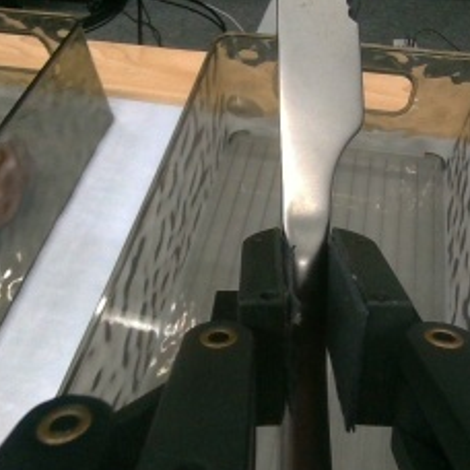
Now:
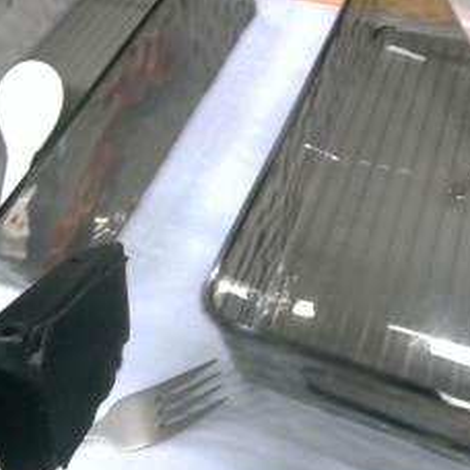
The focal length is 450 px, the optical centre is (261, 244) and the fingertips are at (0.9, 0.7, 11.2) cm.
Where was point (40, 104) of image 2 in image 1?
out of view
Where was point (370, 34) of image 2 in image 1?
[223, 140]
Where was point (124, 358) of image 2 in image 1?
out of view
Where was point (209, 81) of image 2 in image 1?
[65, 202]
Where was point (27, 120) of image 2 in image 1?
out of view
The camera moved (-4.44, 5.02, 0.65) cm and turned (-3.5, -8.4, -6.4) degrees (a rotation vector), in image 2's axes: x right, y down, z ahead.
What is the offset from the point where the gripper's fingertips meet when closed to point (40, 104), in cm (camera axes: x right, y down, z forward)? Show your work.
Match in image 1: out of view, so can't triangulate
Estimated depth ≈ 27.3 cm
Right of the camera = (x - centre x) × depth / focal length = (40 - 261) × 27.3 / 450 = -13.4 cm
Down from the camera = (y - centre y) × depth / focal length = (104 - 244) × 27.3 / 450 = -8.5 cm
From the fingertips = (right, down, depth) - fingertips = (-13.4, -8.5, 27.3) - (0.9, 0.7, 11.2) = (-14.3, -9.2, 16.1) cm
Between the fingers? no
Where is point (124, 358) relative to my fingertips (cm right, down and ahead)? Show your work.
Match in image 1: out of view, so can't triangulate
Estimated depth ≈ 20.9 cm
Right of the camera = (x - centre x) × depth / focal length = (124 - 261) × 20.9 / 450 = -6.4 cm
Down from the camera = (y - centre y) × depth / focal length = (358 - 244) × 20.9 / 450 = 5.3 cm
From the fingertips = (right, down, depth) - fingertips = (-6.4, 5.3, 20.9) - (0.9, 0.7, 11.2) = (-7.3, 4.6, 9.7) cm
Between the fingers? no
